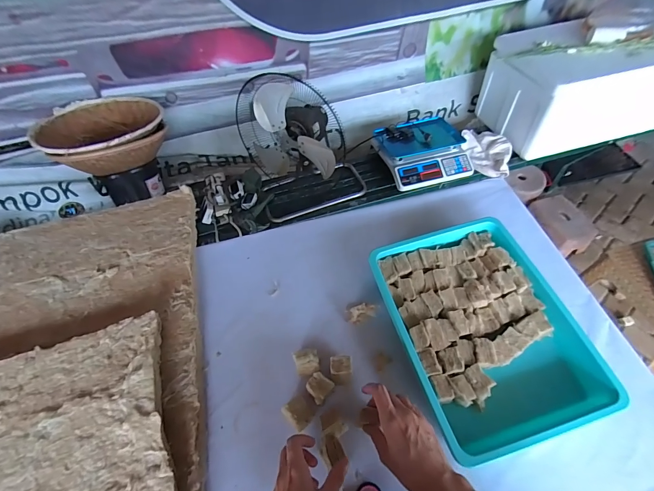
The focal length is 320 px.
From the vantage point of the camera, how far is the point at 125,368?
1.626 ft

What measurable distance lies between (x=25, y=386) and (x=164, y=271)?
0.26 m

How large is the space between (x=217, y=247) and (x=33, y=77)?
1233 mm

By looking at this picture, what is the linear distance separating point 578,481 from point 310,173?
1.25 meters

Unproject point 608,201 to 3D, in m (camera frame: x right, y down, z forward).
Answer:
(1.474, -0.227, 1.694)

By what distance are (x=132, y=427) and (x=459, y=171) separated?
1270 mm

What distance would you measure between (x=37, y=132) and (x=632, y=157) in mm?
2816

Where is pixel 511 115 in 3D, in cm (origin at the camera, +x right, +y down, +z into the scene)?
(76.0, -53.1, 133.1)

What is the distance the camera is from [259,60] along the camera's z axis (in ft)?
4.36

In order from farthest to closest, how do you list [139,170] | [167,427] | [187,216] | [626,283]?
[139,170] → [626,283] → [187,216] → [167,427]

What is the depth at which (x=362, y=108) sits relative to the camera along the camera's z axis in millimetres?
1525

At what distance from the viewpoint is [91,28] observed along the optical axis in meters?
1.14

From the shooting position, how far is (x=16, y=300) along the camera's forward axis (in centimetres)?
62.2

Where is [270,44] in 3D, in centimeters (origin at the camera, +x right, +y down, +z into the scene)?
(-22.5, -80.4, 129.8)

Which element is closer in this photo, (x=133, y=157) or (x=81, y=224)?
(x=81, y=224)

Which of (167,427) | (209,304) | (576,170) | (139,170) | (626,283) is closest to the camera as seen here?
(167,427)

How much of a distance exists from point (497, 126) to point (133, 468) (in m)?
1.65

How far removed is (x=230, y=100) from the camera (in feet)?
4.58

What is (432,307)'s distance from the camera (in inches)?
21.35

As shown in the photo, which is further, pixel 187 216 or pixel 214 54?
pixel 214 54

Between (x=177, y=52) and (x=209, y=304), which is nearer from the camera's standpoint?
(x=209, y=304)

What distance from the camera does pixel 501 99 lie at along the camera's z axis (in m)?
1.36

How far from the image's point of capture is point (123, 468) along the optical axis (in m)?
0.43
